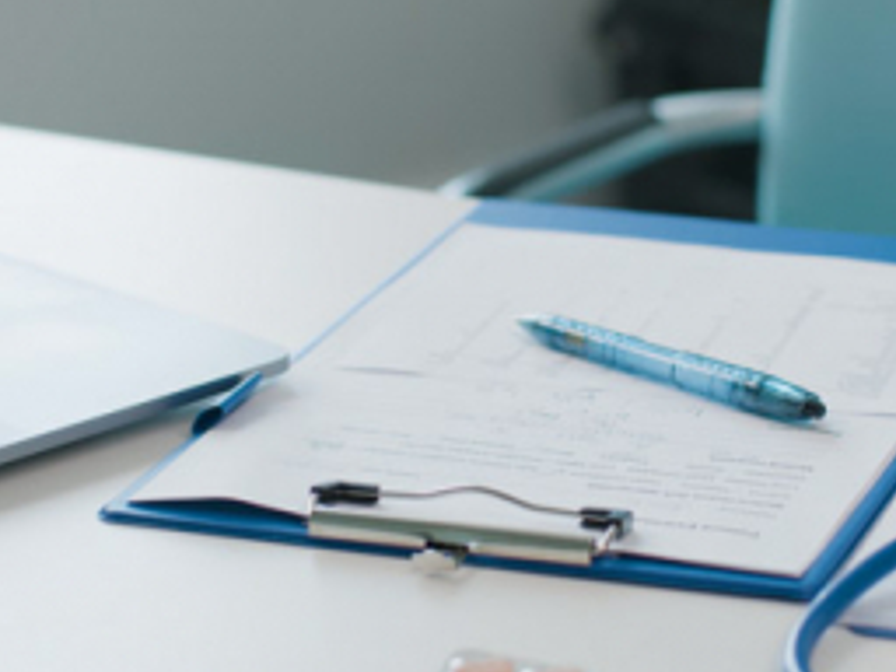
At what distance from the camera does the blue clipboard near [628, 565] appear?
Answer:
Approximately 91.3cm.
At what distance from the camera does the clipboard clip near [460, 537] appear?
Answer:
Approximately 92.7cm.
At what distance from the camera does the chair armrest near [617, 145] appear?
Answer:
Approximately 146.0cm.
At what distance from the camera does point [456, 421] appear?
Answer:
Approximately 101.6cm.
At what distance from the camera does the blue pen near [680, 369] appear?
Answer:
Approximately 103.6cm.
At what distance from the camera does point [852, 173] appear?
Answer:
Approximately 150.6cm.
